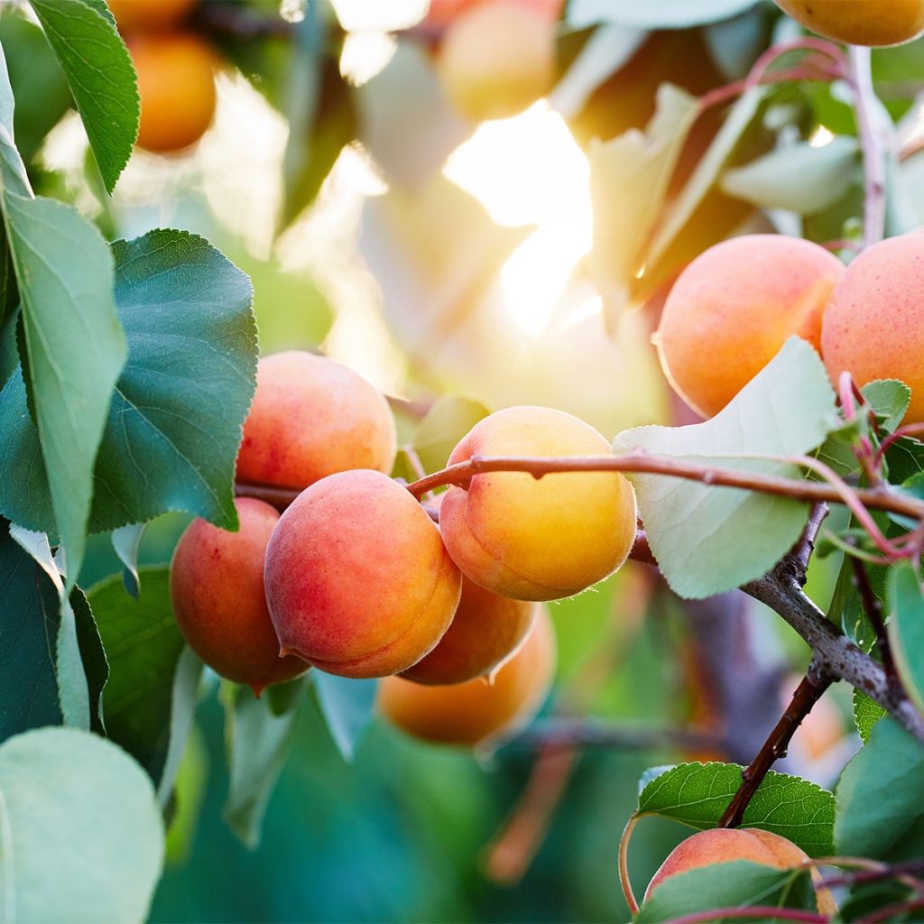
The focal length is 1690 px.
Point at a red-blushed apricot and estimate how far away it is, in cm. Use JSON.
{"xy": [359, 577], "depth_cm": 40.6}
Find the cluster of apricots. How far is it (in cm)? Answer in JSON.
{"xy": [396, 554], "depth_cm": 40.7}
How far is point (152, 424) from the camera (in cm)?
41.7
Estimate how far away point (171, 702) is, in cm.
52.0
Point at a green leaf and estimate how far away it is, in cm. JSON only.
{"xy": [734, 438], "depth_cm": 39.2}
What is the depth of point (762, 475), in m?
0.373
